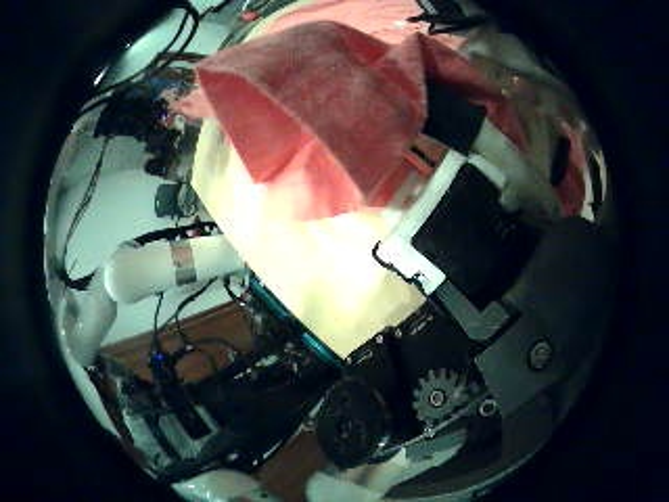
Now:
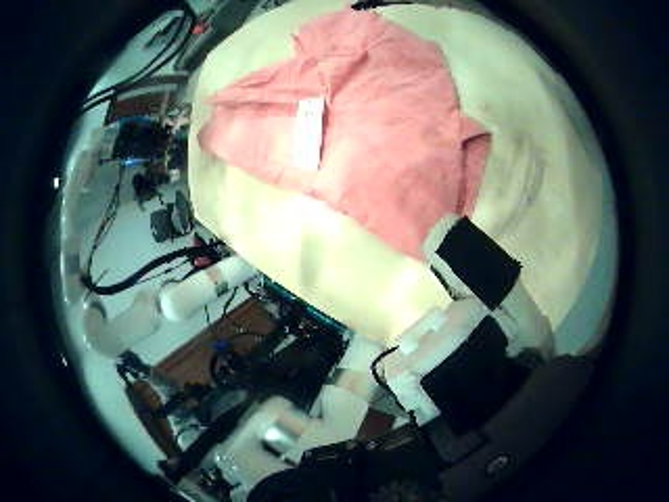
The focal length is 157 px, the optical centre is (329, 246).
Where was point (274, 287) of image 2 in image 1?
[262, 292]
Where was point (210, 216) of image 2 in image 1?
[205, 182]
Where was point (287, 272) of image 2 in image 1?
[286, 271]
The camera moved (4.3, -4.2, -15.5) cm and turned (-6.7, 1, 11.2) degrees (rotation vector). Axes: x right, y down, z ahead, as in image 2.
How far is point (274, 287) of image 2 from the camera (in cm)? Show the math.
Same point in image 1: (262, 292)
Lens distortion: small
Without the rotation = (262, 292) rotated by (6.7, -1, -11.2) degrees = (269, 285)
Disparity in x = 269 - 274 = -5 px, too small to triangulate
Depth by eye ≈ 50.6 cm
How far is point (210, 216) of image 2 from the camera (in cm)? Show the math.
Same point in image 1: (205, 182)
Lens distortion: too large to triangulate
Depth by eye ≈ 48.9 cm
